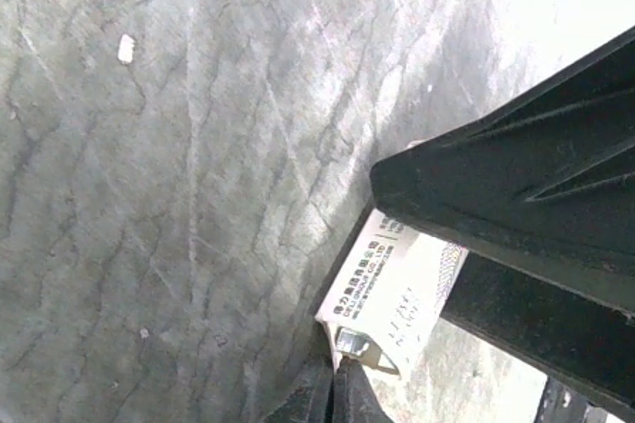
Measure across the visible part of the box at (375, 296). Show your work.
Physical span: about 2.9 cm
Endpoints: (334, 278), (435, 324)
Apparent span = sqrt((435 - 334)^2 + (324 - 278)^2) = 111 px
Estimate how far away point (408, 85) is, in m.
0.166
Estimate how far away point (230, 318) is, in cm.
12.7
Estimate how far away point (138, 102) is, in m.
0.102
